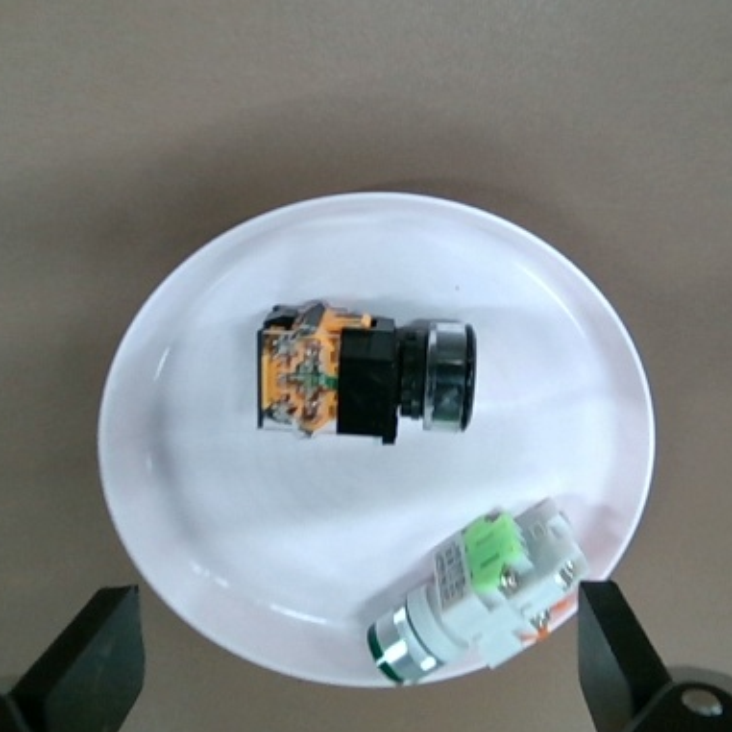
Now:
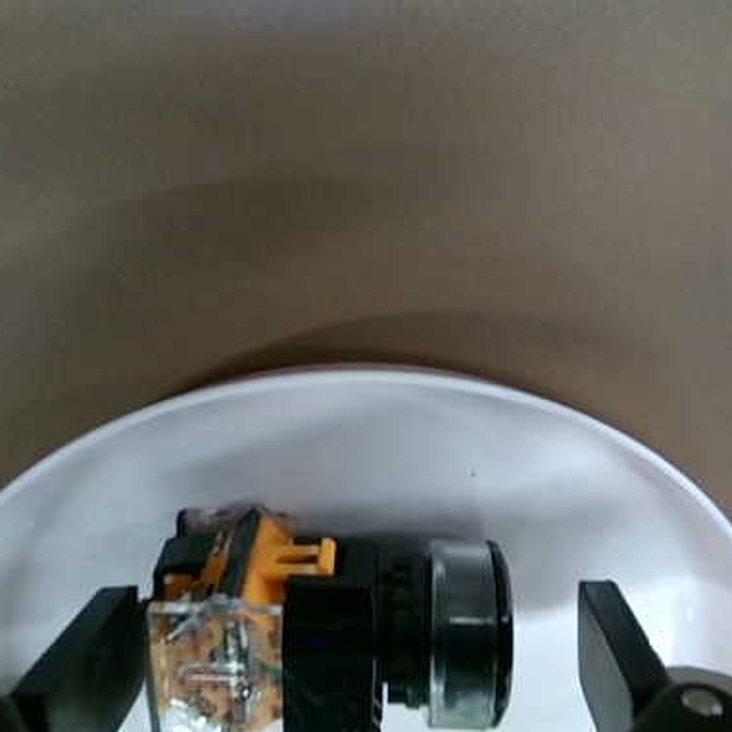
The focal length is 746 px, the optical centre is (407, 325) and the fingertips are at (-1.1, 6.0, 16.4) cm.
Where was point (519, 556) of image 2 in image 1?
[486, 345]
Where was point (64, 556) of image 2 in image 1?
[202, 336]
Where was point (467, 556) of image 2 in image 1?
[451, 332]
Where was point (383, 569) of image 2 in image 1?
[399, 337]
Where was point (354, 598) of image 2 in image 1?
[382, 338]
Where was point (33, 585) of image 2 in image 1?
[182, 357]
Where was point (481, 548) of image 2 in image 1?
[460, 327]
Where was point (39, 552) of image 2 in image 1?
[188, 329]
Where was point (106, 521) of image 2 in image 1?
[229, 312]
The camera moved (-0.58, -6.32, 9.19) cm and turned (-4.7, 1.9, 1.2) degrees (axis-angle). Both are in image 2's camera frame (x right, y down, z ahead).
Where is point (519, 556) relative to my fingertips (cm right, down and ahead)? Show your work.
In image 1: (486, 345)
Lens distortion: small
With the camera's turn undone = (486, 345) rotated by (4.7, -1.9, -1.2) degrees = (461, 282)
Disparity in y = 282 − 556 = -274 px
Pixels from centre = 282 − 325 = -43 px
Depth = (focal length × move down − pixels from centre × move ahead) / disparity = (746 × (-6.32) − (-43) × 9.19) / (-274) = (-4714.72 − (-395.17)) / (-274) = -4319.55 / (-274) = 15.8 cm
Right of the camera = (x − centre x) × depth / focal length = (519 − 407) × 15.8 / 746 = 2.4 cm
Down from the camera = (y − centre y) × depth / focal length = (556 − 325) × 15.8 / 746 = 4.9 cm
From the fingertips = (right, down, depth) − fingertips = (2.4, 4.9, 15.8) − (-1.1, 6.0, 16.4) = (3.5, -1.1, -0.6) cm
Would the fingertips close on that exact spot? maybe
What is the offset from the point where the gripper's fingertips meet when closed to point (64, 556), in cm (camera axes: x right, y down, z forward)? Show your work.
In image 1: (202, 336)
Lens distortion: small
With the camera's turn undone = (202, 336) rotated by (4.7, -1.9, -1.2) degrees = (174, 279)
Disparity in y = 279 − 556 = -277 px
Pixels from centre = 279 − 325 = -46 px
Depth = (focal length × move down − pixels from centre × move ahead) / disparity = (746 × (-6.32) − (-46) × 9.19) / (-277) = (-4714.72 − (-422.74)) / (-277) = -4291.98 / (-277) = 15.5 cm
Right of the camera = (x − centre x) × depth / focal length = (64 − 407) × 15.5 / 746 = -7.1 cm
Down from the camera = (y − centre y) × depth / focal length = (556 − 325) × 15.5 / 746 = 4.8 cm
From the fingertips = (right, down, depth) − fingertips = (-7.1, 4.8, 15.5) − (-1.1, 6.0, 16.4) = (-6.0, -1.2, -0.9) cm
Would the fingertips close on that exact spot? no
